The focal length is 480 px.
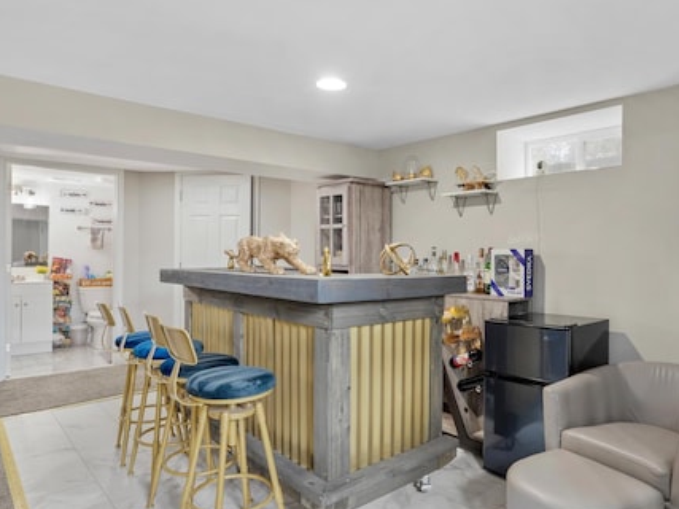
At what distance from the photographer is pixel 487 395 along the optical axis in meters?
2.96

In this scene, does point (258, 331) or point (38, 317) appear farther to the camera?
point (38, 317)

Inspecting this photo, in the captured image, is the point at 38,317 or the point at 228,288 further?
the point at 38,317

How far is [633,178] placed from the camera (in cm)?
300

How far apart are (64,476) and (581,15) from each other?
3.70 m

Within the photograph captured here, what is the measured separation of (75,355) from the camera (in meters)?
6.59

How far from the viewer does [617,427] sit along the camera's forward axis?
2.35m

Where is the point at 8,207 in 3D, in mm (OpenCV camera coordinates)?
(-3451, -490, 5425)

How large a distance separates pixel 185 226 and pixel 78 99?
298cm

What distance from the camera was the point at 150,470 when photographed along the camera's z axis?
307cm

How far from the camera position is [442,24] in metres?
2.17

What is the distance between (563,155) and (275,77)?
2.23 metres

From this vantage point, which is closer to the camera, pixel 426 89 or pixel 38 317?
pixel 426 89

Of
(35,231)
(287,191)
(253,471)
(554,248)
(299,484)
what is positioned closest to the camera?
(299,484)

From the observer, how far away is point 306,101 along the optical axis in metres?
3.35

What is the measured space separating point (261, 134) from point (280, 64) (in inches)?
56.7

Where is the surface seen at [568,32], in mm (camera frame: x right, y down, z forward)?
(1072, -1034, 2186)

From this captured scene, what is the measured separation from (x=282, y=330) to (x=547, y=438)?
150 cm

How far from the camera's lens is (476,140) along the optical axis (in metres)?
4.04

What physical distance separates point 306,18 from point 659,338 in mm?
2730

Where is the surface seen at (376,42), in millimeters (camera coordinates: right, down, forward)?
(187, -1044, 2388)

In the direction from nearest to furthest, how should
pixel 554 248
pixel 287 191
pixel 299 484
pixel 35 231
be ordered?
pixel 299 484 → pixel 554 248 → pixel 287 191 → pixel 35 231

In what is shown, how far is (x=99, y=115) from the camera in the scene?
132 inches
